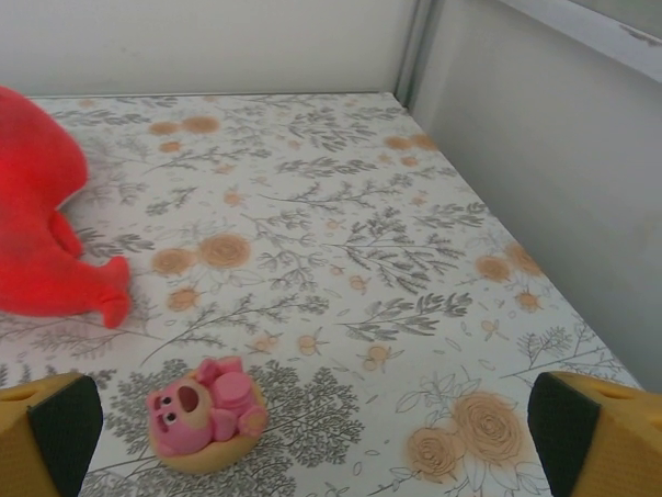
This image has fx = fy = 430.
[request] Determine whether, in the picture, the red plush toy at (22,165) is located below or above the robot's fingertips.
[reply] above
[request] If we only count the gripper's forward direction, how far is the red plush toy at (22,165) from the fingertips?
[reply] approximately 21.3 cm
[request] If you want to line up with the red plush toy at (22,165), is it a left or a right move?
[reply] left
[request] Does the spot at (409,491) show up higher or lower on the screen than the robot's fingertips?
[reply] lower
